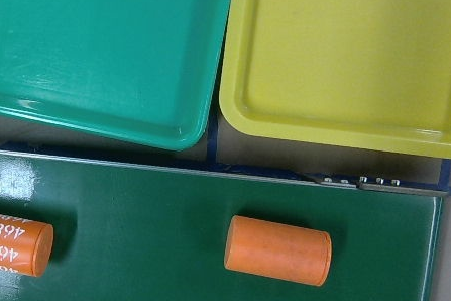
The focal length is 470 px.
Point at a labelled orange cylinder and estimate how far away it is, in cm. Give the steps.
Position in the image: (273, 249)
Edge pixels: (226, 241), (330, 260)
Apparent size = √((330 − 226)² + (260 − 241)²) = 106 px
True size ≈ 8.8 cm
Depth = focal length × true size / apparent size = 470 × 8.8 / 106 = 39.0 cm
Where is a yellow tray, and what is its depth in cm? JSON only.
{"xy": [361, 37], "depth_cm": 45.9}
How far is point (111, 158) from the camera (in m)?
0.483
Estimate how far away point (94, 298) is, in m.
0.429
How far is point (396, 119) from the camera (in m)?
0.465
